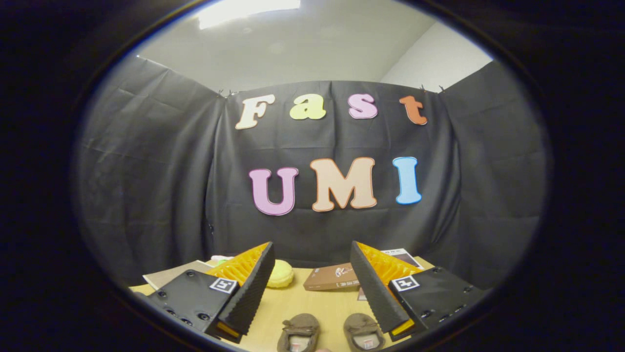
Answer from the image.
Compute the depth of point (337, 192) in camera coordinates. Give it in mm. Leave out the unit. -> 869
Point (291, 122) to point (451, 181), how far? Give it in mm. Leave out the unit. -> 1139
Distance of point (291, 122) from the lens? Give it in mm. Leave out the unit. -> 981
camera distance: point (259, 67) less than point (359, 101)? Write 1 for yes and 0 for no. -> 0
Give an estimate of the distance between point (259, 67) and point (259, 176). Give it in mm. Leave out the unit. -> 1933
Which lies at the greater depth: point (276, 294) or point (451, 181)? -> point (451, 181)
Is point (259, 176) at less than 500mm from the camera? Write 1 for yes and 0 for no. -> 0
